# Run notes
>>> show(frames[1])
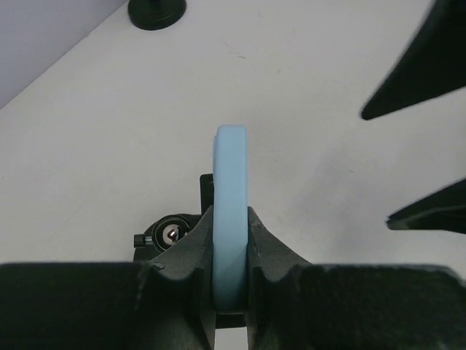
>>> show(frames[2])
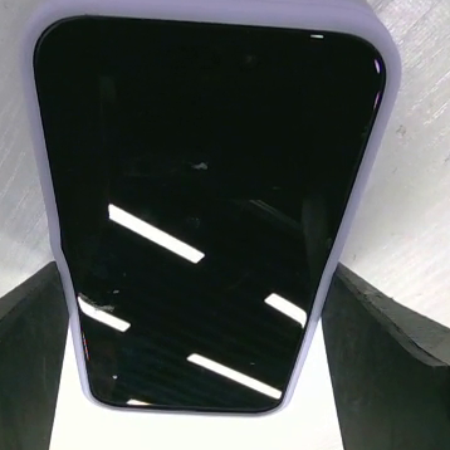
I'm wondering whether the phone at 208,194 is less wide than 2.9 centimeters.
no
